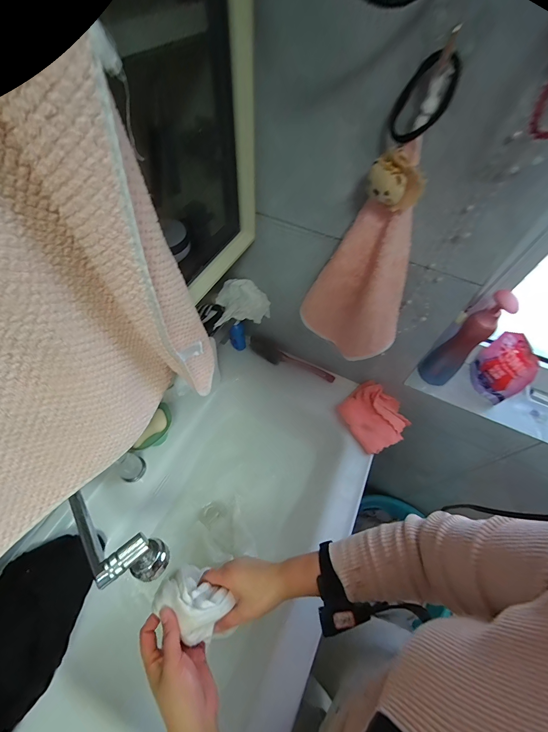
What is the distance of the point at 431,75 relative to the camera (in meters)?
0.27

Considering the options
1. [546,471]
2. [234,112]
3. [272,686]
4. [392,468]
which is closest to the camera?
[234,112]

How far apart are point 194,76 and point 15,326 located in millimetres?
353

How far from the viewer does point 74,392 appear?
23.4 cm

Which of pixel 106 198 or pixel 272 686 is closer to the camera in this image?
pixel 106 198

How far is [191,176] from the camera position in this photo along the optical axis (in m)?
0.44

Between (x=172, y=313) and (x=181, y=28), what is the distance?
0.958 feet

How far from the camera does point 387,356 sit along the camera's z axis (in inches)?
23.86

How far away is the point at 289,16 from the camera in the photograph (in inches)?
11.87

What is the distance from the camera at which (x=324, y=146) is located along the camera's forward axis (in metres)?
0.38

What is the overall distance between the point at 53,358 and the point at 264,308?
0.46m

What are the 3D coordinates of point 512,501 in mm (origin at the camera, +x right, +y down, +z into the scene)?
(655, 371, 808)

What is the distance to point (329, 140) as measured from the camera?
1.217 feet

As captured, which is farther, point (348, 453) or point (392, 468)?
point (392, 468)

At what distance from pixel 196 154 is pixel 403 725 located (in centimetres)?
62.4

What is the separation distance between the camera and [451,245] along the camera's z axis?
399 millimetres

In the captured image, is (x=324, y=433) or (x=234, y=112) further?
(x=324, y=433)

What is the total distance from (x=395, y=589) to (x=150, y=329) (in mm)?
430

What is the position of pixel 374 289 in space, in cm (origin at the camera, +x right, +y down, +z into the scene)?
(15.1, -11.4, 44.2)

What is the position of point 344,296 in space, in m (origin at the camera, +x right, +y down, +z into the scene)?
(0.117, -0.116, 0.488)

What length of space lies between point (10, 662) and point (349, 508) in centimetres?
59.9

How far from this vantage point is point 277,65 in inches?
13.43

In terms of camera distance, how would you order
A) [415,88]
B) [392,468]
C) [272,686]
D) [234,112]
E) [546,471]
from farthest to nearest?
1. [392,468]
2. [546,471]
3. [272,686]
4. [234,112]
5. [415,88]
